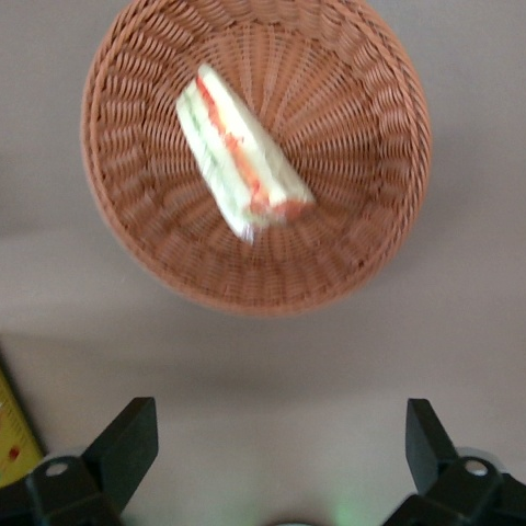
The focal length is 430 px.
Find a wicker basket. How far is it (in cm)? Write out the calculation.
Pixel: (327, 76)
Opposite edges: (84, 157), (429, 157)
Span in the image = 429 - 84 = 345 px
Physical span ~ 28.7 cm
Depth = focal length * physical span / span in the image = 430 * 28.7 / 345 = 35.8 cm
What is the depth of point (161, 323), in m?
0.49
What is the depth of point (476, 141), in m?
0.41
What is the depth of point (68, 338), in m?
0.49
